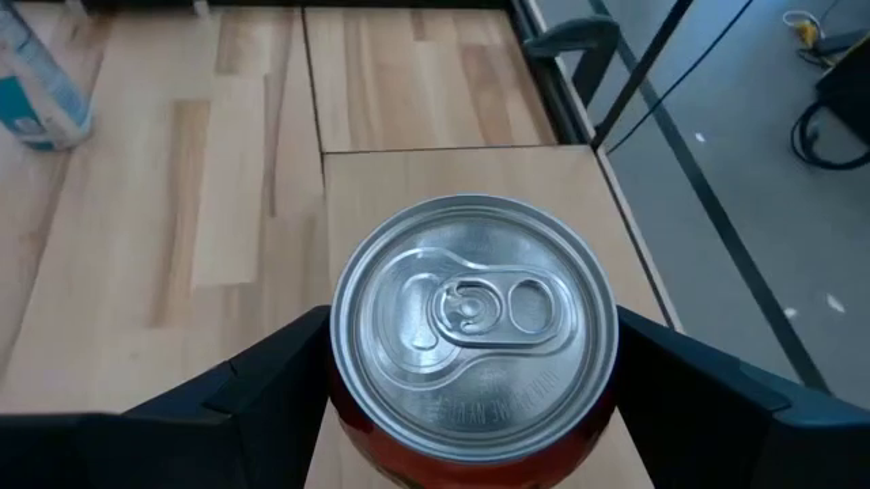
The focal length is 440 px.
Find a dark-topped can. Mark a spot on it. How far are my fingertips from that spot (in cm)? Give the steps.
Where the fingertips would meet: at (473, 321), depth ≈ 10.9 cm
Dark-topped can: at (476, 340), depth ≈ 8.1 cm
Ahead = object depth - fingertip depth = 8.1 - 10.9 = -2.8 cm
Right of the fingertips ≈ -0.2 cm
Down from the fingertips ≈ -0.1 cm
Straight-line distance = √(ahead² + right² + down²) = √((-2.8)² + (-0.2)² + (-0.1)²) = 2.8 cm
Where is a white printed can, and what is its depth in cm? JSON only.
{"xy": [44, 103], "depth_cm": 29.5}
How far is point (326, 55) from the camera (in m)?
0.415
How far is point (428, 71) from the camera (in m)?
0.420
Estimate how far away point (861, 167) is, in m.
1.710
